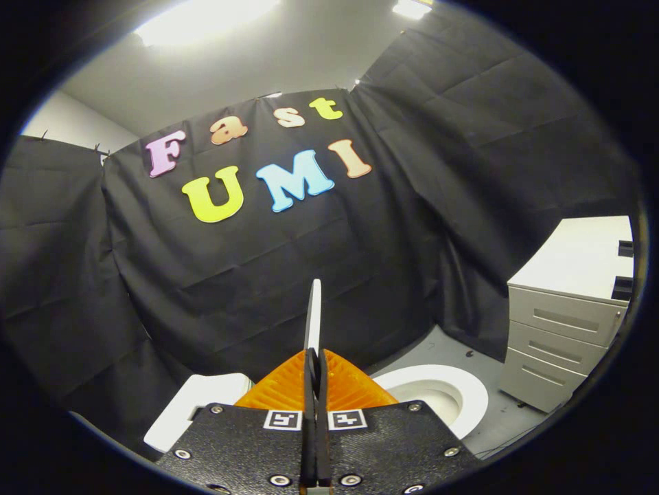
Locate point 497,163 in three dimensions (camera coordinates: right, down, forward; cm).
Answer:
(77.8, -45.4, 75.6)

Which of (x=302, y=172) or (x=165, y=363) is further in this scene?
(x=302, y=172)

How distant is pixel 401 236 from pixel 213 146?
4.143 feet

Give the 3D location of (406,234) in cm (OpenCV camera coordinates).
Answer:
(44.3, -9.1, 123.8)

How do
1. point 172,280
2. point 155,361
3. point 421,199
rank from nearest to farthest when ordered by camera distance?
point 155,361 → point 172,280 → point 421,199

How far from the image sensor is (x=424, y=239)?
1.19 meters

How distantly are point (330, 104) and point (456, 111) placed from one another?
35.69 inches

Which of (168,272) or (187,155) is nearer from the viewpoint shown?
(168,272)

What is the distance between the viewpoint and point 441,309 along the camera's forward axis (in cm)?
113.9

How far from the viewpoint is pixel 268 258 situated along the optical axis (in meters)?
1.04

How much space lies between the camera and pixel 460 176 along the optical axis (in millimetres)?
931

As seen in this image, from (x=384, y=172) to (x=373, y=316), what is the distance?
0.94 meters

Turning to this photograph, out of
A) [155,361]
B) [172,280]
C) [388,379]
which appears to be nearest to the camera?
[388,379]

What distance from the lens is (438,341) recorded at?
1006 mm

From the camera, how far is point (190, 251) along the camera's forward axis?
3.036ft

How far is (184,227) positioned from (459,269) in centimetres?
140.4

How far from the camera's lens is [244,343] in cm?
88.2

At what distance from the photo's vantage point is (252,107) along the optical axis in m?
1.21

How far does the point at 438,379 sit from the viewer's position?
0.37 meters

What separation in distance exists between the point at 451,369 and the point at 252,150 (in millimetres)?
1431

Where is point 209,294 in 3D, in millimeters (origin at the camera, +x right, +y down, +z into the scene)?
(-545, 242, 903)

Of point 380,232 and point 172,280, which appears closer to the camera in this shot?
point 172,280

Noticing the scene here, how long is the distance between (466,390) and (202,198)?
1338 millimetres
